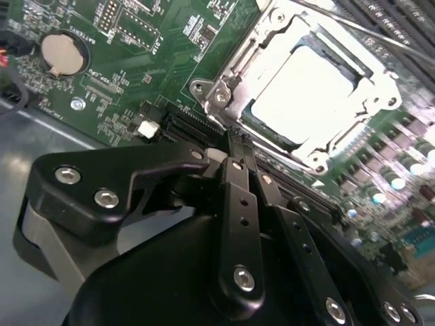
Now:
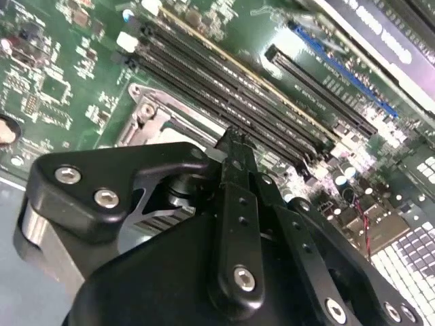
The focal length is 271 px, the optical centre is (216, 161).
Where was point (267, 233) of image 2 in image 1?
on the gripper
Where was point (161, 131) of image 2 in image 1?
[292, 52]
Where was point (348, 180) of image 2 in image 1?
out of view
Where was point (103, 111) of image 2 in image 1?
[209, 25]
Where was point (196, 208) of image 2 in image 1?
on the gripper
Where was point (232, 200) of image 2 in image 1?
on the gripper
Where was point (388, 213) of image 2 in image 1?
out of view
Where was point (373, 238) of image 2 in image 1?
out of view
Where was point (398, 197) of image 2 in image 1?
out of view
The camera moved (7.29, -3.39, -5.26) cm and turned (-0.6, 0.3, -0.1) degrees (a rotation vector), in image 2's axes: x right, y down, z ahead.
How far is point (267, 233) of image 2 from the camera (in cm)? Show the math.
Same point in image 1: it moves with the camera, so can't triangulate
Depth by eye ≈ 9.4 cm
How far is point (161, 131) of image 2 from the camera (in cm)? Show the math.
Same point in image 1: (292, 52)
Lens distortion: small
Corrected for the turn = (292, 52) rotated by (0.6, -0.3, 0.1) degrees = (291, 49)
Parallax in x = 291 - 161 = 130 px
Pixels from centre = 291 - 216 = 75 px
Depth = (focal length * move right - pixels from centre * move ahead) / parallax = (271 * 7.29 - 75 * (-5.26)) / 130 = (1975.59 - (-394.5)) / 130 = 2370.09 / 130 = 18.2 cm
